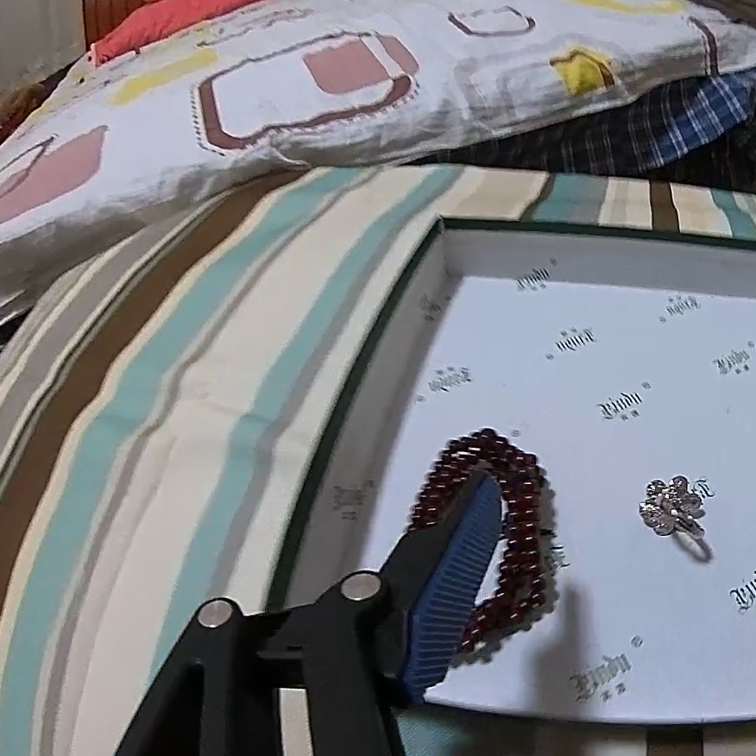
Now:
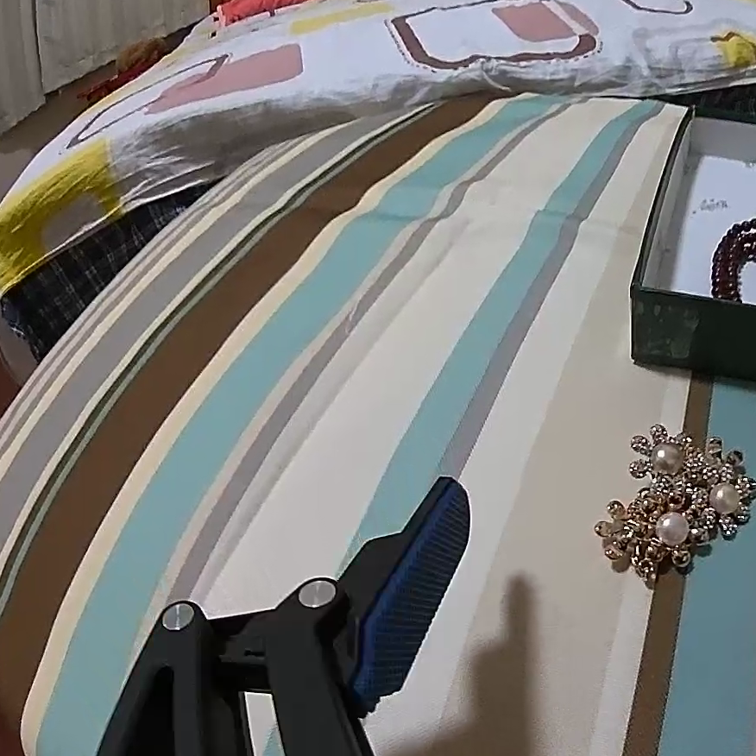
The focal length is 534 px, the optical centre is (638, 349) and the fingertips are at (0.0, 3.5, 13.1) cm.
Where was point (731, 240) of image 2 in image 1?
[444, 466]
